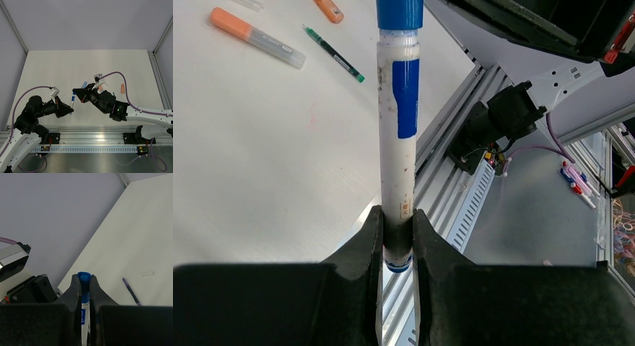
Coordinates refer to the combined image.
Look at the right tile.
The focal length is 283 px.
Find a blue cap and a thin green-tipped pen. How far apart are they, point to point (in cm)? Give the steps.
Blue cap: pixel (399, 13), depth ≈ 8.3 cm
Thin green-tipped pen: pixel (334, 54), depth ≈ 44.7 cm
Difference across the image ≈ 18.4 cm
Depth difference = 44.7 − 8.3 = 36.4 cm
Distance = √(difference across the image² + depth difference²) = √(18.4² + 36.4²) = 40.8 cm
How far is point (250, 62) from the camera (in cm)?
36.5
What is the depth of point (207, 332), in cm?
2.9
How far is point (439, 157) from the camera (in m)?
0.508
